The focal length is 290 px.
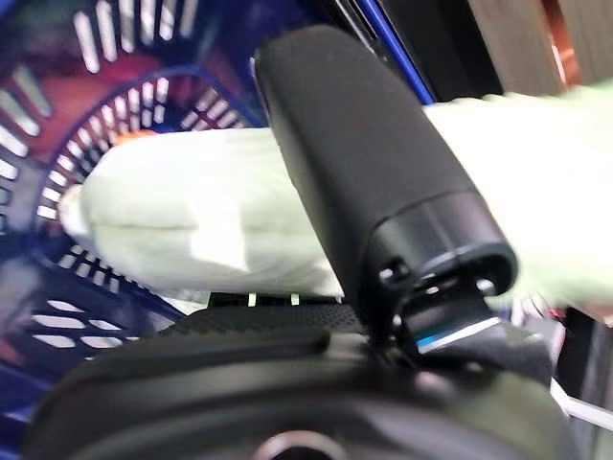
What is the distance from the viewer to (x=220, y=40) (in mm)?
246
